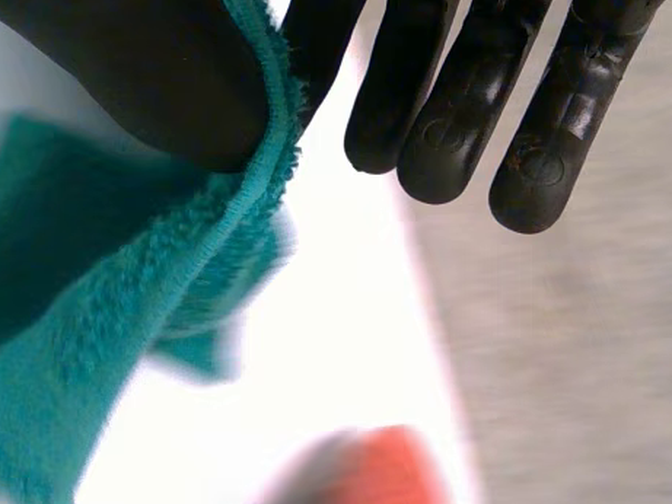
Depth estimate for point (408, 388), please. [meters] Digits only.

0.644

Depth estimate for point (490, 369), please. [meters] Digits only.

0.633

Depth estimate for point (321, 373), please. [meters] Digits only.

0.473

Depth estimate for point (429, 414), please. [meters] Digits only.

0.670

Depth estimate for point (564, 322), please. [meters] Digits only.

0.594

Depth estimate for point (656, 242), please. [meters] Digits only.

0.548

